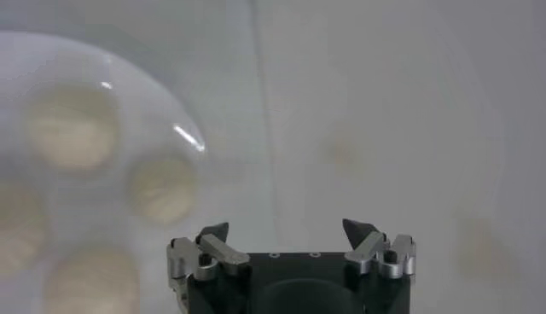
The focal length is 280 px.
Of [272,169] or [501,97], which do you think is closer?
[501,97]

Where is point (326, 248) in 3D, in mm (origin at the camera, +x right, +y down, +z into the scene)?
(85, 144, 469)

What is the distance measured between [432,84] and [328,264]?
32.6 cm

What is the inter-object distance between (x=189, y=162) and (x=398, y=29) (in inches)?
13.79

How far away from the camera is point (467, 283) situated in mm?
346

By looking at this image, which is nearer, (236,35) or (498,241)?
(498,241)

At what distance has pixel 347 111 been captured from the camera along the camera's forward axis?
446 mm

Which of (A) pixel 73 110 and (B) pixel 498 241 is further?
(B) pixel 498 241

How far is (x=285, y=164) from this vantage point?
523 mm

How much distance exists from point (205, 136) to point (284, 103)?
17.3 cm

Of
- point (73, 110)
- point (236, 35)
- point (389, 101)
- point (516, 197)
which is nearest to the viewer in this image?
point (73, 110)

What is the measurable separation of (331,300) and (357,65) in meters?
0.392

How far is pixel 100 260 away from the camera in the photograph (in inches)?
11.25

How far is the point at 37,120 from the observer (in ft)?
0.857

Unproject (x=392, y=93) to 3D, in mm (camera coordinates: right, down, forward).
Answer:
(169, -99, 404)

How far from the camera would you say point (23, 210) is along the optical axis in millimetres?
245

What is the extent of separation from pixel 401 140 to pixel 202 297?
35.4 cm

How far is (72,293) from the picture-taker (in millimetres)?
262

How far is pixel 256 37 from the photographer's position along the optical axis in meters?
0.560

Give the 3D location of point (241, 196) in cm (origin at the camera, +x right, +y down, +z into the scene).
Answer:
(-5.6, 5.7, 46.3)

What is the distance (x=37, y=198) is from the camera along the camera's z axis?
25.4 centimetres

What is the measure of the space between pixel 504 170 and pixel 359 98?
0.206m

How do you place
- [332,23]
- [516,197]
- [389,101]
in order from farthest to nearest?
[332,23] → [389,101] → [516,197]
